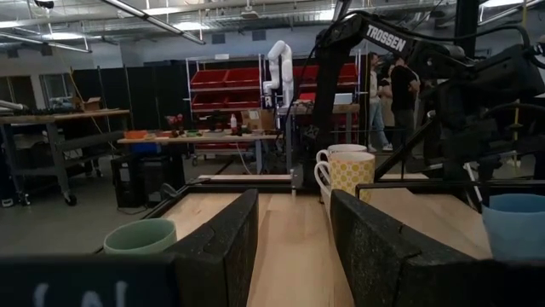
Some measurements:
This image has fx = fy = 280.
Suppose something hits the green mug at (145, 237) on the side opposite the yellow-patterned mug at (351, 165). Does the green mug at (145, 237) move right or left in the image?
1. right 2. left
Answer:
1. right
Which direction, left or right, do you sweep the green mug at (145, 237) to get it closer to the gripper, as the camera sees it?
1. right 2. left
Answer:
1. right
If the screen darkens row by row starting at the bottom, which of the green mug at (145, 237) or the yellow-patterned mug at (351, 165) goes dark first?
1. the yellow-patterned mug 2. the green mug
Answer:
2. the green mug
